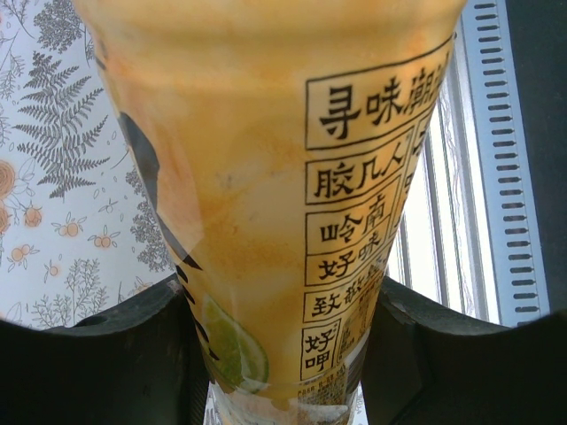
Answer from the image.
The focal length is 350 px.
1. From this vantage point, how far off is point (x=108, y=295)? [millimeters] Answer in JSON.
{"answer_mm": 322}
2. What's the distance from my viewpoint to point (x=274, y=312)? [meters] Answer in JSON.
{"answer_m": 0.064}
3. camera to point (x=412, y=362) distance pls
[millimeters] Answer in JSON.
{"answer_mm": 69}
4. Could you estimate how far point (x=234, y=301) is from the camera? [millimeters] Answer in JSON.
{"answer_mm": 65}
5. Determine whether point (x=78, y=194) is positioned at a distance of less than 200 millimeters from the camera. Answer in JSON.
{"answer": false}
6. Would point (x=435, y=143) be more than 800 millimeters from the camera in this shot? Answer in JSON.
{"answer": false}
